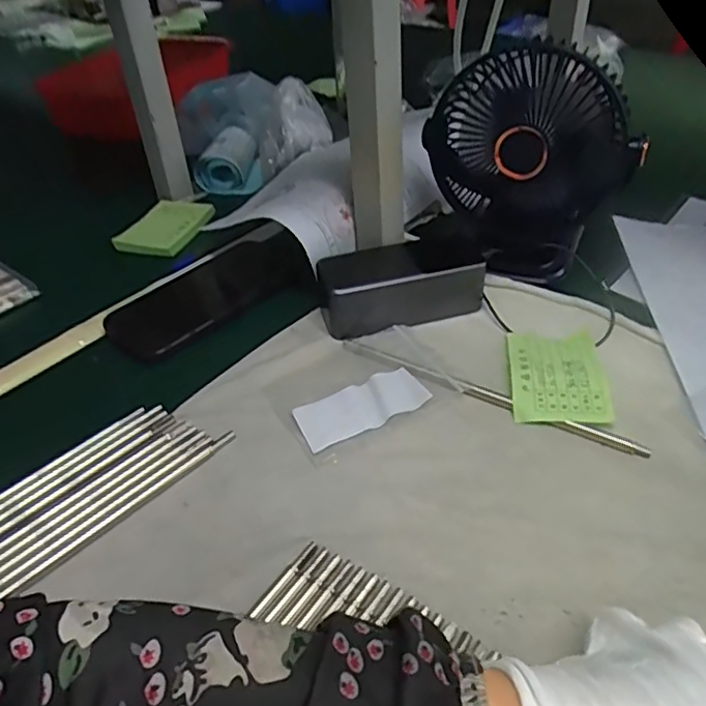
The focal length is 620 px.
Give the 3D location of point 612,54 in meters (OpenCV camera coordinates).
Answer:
(0.420, -0.483, 1.001)

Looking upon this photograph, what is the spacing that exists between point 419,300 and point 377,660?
0.32 meters

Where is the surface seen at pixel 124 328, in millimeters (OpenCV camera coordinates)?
(-198, -21, 537)

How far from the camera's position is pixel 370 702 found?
207 millimetres

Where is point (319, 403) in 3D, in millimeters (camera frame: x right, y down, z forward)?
(-24, 36, 439)

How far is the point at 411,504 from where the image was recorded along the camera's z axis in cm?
37.4

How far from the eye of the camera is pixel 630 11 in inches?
64.55

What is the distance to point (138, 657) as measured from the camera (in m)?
0.21

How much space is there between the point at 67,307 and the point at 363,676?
47.3 cm

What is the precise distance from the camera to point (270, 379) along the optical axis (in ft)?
1.52

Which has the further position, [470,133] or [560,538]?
[470,133]

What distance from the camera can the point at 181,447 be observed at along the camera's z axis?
420 mm

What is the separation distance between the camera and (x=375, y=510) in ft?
1.22

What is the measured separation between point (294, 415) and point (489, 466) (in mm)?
137

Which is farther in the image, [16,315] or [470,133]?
[16,315]

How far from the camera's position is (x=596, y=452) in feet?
1.30

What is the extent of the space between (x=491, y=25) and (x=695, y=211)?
35.2cm

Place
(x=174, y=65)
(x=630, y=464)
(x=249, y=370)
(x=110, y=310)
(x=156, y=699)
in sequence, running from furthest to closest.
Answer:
(x=174, y=65) > (x=110, y=310) > (x=249, y=370) > (x=630, y=464) > (x=156, y=699)

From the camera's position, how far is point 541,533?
1.154ft

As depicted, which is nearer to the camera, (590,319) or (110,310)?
(590,319)

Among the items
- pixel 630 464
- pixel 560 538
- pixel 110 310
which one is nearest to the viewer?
pixel 560 538

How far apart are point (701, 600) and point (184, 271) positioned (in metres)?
0.48

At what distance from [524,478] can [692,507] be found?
0.319 feet
